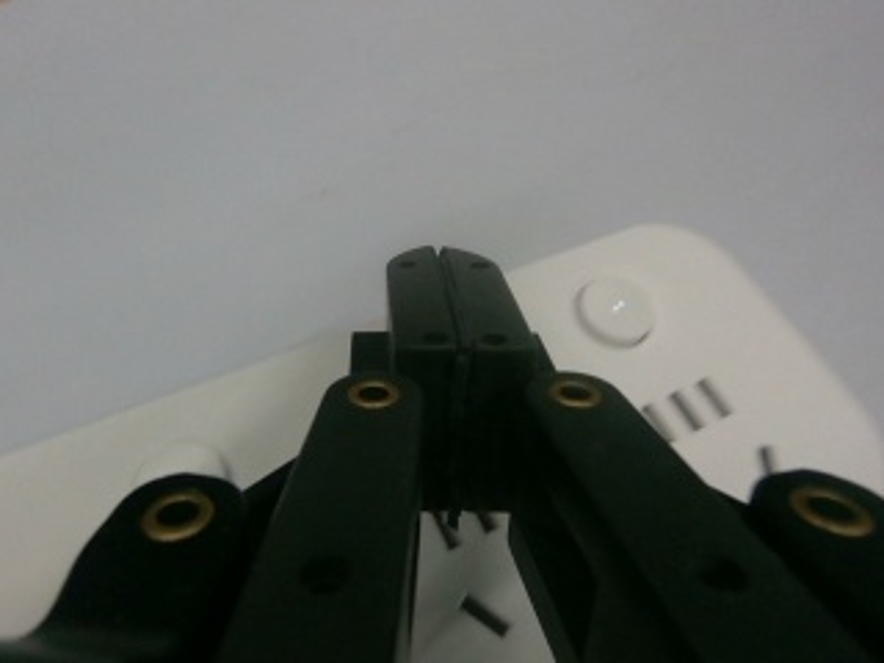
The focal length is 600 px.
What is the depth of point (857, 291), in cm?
16.6
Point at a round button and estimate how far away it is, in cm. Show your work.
Pixel: (617, 313)
Edge pixels: (578, 312), (653, 312)
Apparent size = 653 − 578 = 75 px
Physical size ≈ 1.5 cm
Depth = focal length × physical size / apparent size = 600 × 1.5 / 75 = 12.0 cm
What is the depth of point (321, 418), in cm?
7.2
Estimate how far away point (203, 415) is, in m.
0.102
